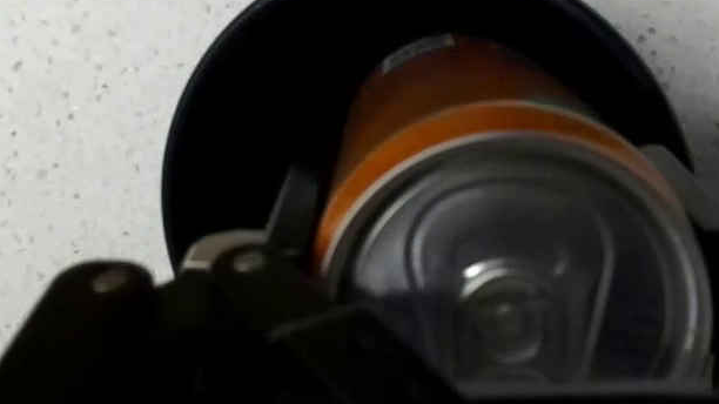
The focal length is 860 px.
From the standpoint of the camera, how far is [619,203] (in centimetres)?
13.1

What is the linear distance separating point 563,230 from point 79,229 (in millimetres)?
202

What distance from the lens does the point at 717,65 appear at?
0.24 m

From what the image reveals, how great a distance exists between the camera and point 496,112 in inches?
5.18

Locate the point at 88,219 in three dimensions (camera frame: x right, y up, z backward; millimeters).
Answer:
(-91, -6, -287)

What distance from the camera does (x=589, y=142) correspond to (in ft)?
0.42

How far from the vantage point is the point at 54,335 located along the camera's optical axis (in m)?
0.11

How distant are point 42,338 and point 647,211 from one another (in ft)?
0.28

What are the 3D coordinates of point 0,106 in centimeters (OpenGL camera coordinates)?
(-12.2, 3.2, -28.4)

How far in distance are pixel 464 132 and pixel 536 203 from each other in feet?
0.05

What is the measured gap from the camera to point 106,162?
28.1 cm

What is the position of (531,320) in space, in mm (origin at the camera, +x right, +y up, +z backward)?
(26, -17, -133)

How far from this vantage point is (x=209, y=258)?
0.409 feet

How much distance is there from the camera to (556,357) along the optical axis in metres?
0.14

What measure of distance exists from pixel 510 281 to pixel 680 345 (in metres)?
0.03

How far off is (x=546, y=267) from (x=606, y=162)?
0.059 ft

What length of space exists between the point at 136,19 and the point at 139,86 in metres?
0.02

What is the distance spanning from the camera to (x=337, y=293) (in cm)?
13.4
